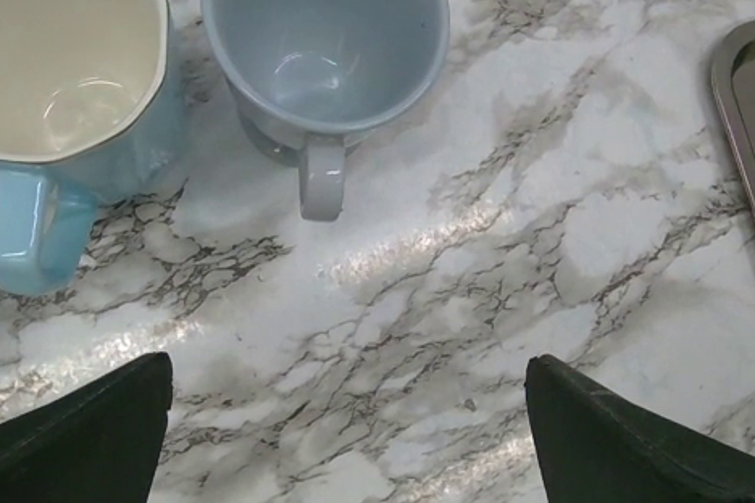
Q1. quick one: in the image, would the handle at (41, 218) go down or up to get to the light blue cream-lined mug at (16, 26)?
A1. up

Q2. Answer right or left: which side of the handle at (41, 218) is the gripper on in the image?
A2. right

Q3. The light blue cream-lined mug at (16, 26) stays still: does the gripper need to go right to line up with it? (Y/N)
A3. N.

